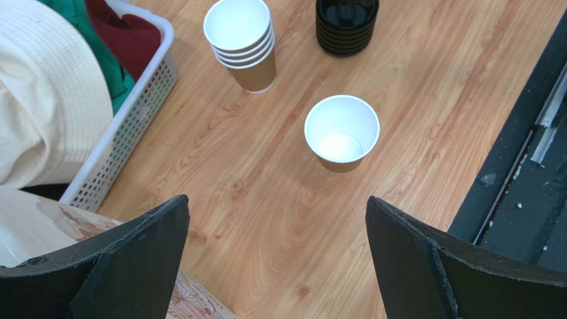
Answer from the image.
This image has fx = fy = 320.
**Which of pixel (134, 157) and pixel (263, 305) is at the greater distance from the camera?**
Pixel (134, 157)

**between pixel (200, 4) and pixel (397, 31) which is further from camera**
Pixel (200, 4)

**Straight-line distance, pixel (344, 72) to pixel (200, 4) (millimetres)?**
316 mm

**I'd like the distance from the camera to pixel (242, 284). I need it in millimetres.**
425 mm

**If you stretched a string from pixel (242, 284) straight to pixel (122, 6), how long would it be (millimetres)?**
450 mm

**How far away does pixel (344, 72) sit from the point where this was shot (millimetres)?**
510 mm

